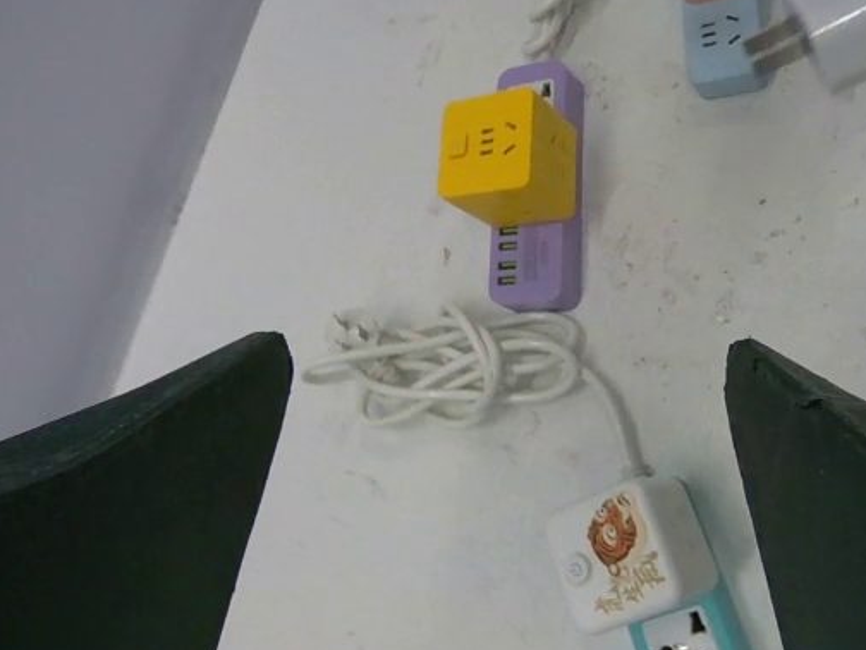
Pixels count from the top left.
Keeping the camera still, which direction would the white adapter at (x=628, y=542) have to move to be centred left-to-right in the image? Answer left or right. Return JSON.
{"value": "left"}

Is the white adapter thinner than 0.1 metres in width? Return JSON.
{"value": true}

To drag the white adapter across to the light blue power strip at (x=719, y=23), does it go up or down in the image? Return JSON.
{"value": "up"}

